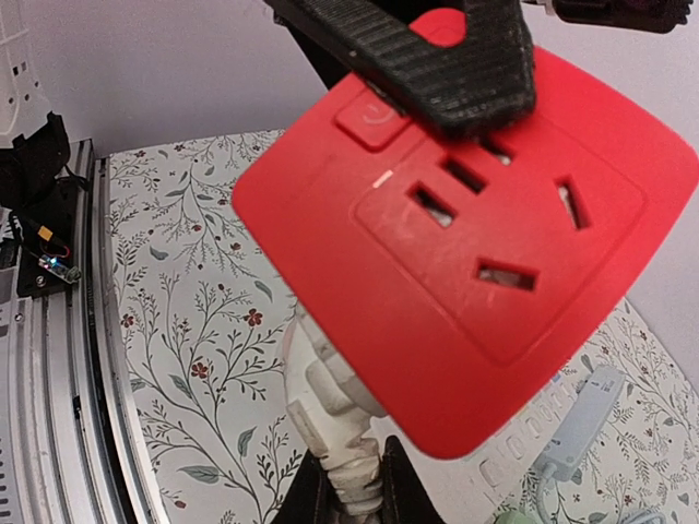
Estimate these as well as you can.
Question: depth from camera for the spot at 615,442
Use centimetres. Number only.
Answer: 33.3

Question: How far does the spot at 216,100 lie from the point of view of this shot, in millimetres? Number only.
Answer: 564

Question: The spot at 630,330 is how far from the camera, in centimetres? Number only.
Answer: 47.3

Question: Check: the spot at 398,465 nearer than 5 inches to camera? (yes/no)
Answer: Yes

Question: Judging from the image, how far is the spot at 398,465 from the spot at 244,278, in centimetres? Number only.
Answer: 33.5

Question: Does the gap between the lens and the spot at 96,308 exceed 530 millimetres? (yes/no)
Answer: No

